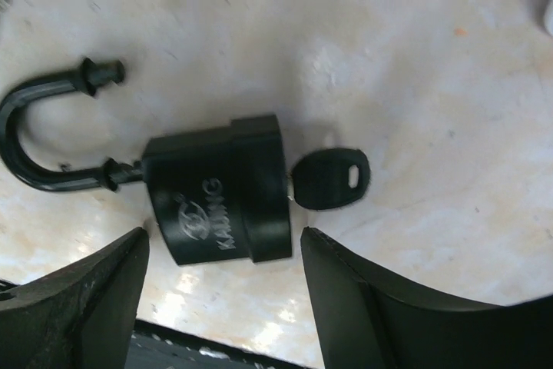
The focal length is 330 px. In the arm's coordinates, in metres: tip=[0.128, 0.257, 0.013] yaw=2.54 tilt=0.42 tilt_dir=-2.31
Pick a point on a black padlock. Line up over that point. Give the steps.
Black padlock: at (212, 171)
Spot straight below the gripper: (227, 232)
Offset right in the image: about -0.006 m
Offset up in the image: about 0.040 m
Image right, in the arm's axes = (cos(yaw), sin(yaw)) = (cos(2.54), sin(2.54)) = (-0.824, 0.566)
Image up, in the arm's axes = (-sin(yaw), cos(yaw)) = (-0.566, -0.824)
Move = offset right * image right + offset up * image up = -0.006 * (-0.824, 0.566) + 0.040 * (-0.566, -0.824) = (-0.018, -0.036) m
Target = tip + move = (0.128, 0.257) + (-0.018, -0.036) = (0.110, 0.221) m
Distance to move = sqrt((-0.018)^2 + (-0.036)^2) = 0.040 m
Lined up to begin with (within 0.02 m)? 0.040 >= 0.02, so no
